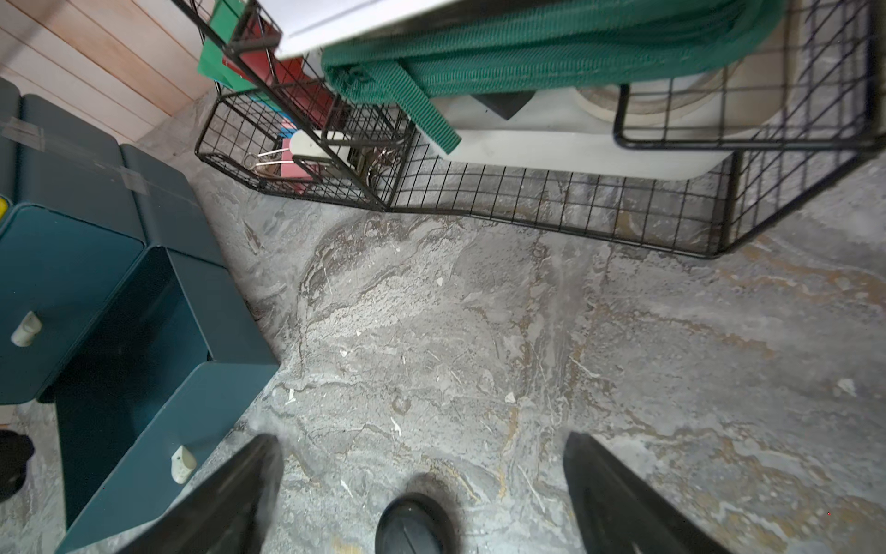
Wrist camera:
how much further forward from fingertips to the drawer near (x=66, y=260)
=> 6.1 inches
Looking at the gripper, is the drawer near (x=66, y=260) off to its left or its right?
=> Left
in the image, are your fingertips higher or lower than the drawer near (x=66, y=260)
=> Lower
